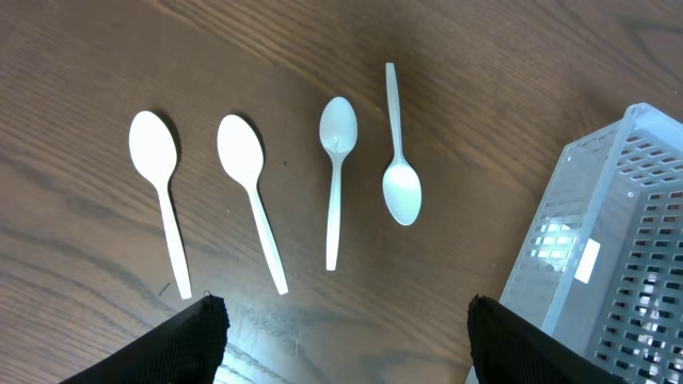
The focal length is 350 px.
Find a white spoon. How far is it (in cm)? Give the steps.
Pixel: (337, 121)
Opposite edges: (338, 97), (338, 242)
Size in the image = 242 - 97 = 145 px
True size ≈ 14.3 cm
Distance from the camera = focal length * true size / size in the image = 350 * 14.3 / 145 = 34.5 cm
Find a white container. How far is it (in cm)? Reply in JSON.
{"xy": [593, 287], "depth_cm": 35.5}
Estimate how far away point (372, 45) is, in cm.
36.0
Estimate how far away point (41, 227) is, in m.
0.30
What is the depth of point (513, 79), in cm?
37.7
